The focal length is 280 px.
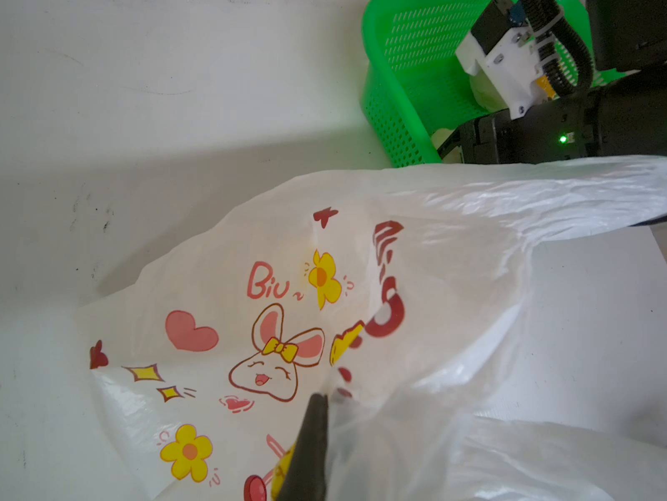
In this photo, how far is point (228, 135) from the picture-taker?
30.7cm

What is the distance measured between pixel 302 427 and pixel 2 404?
0.294m

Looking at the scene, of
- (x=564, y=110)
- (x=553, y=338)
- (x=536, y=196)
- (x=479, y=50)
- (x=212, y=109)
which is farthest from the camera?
(x=553, y=338)

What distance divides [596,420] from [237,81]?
1.946 ft

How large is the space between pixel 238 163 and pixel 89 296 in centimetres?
17.8

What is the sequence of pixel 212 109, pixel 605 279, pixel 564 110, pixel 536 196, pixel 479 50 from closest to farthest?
pixel 536 196, pixel 564 110, pixel 479 50, pixel 212 109, pixel 605 279

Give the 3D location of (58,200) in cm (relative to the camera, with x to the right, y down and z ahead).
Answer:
(-25.0, -4.2, 24.9)

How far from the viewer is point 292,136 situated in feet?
1.080

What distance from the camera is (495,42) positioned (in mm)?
252

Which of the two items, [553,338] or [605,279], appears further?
[605,279]

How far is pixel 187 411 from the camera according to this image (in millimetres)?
164

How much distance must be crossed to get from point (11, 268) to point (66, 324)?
6.3cm

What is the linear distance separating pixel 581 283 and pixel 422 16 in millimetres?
401

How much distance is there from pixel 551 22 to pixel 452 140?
0.344 ft

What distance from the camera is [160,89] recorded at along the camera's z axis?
0.298 meters

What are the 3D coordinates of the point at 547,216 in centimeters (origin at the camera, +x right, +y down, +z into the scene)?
(8.1, -1.2, 10.7)

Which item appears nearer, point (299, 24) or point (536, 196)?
point (536, 196)

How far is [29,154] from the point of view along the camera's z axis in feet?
0.821

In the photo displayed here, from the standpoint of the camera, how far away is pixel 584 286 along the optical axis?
16.06 inches

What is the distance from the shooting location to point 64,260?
240mm

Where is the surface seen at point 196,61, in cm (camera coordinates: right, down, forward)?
(-15.8, -20.4, 31.7)

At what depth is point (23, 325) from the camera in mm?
223
